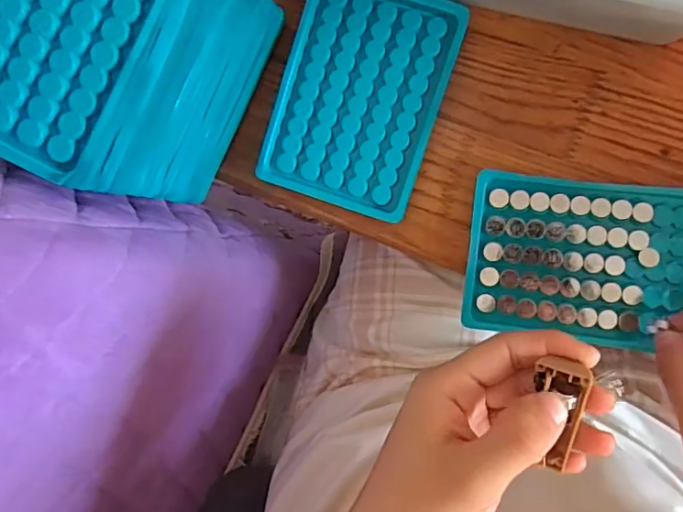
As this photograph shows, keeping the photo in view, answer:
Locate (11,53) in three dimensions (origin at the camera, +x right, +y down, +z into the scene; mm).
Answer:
(-144, -89, 261)

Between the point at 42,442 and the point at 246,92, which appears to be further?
the point at 246,92

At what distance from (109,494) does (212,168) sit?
20.0 cm

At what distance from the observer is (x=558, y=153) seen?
0.309 m

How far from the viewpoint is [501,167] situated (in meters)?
0.319

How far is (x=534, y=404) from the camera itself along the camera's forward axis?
19.5cm

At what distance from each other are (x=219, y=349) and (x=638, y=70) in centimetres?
30.5

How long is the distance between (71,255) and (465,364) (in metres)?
0.175

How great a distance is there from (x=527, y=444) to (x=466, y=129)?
0.198m

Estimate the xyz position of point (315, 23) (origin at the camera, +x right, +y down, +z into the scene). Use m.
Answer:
(-0.014, -0.139, 0.330)

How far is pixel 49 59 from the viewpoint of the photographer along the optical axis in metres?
0.257

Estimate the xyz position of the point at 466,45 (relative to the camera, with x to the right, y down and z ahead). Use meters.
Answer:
(0.075, -0.125, 0.318)

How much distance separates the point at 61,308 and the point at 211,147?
0.133 metres

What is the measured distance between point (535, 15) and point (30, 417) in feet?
1.076

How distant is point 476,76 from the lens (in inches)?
12.52

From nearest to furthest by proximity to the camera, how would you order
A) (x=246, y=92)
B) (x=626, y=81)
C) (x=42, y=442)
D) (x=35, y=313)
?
1. (x=35, y=313)
2. (x=42, y=442)
3. (x=626, y=81)
4. (x=246, y=92)

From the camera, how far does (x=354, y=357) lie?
1.210 ft

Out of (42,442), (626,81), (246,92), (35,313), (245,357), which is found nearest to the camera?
(35,313)

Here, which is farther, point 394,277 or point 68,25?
point 394,277

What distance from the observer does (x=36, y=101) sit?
0.854ft

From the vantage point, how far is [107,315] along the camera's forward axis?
0.889ft

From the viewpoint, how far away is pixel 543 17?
30.3 centimetres

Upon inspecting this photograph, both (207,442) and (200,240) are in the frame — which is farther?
(207,442)
